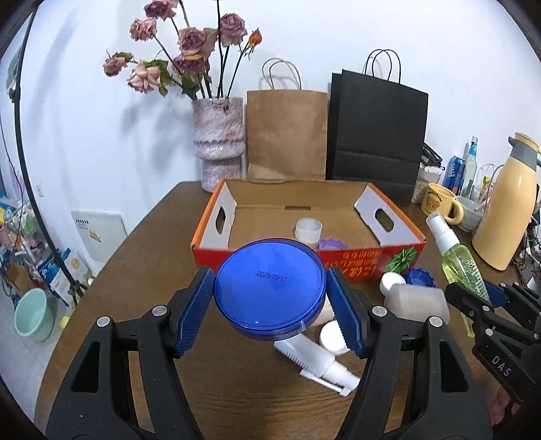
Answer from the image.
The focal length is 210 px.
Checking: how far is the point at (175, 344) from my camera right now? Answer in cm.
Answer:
5.7
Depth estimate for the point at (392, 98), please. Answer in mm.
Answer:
373
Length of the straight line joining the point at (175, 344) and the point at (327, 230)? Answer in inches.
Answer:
14.0
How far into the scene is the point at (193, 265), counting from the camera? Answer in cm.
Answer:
29.5
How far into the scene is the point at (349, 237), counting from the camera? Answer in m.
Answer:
0.366
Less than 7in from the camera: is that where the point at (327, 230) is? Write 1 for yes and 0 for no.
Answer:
0
